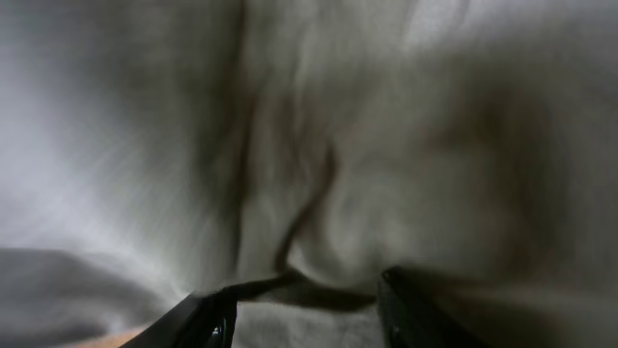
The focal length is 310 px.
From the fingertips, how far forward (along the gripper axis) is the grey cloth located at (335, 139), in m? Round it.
Approx. 0.02 metres.
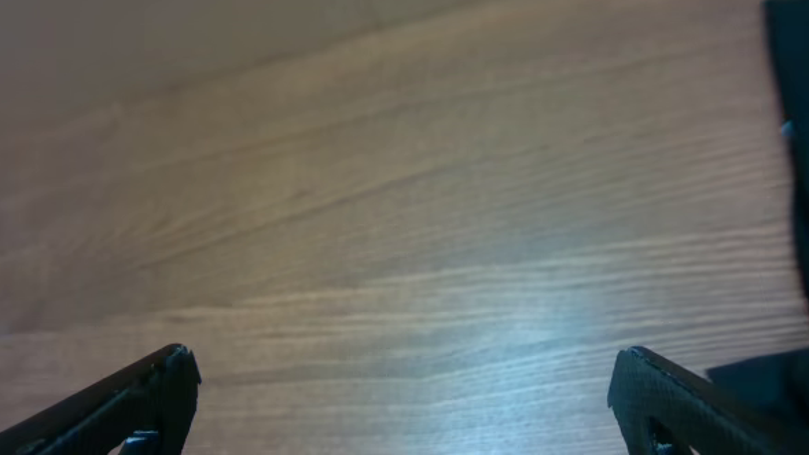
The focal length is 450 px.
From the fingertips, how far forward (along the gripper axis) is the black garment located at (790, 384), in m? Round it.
Approx. 0.14 metres.
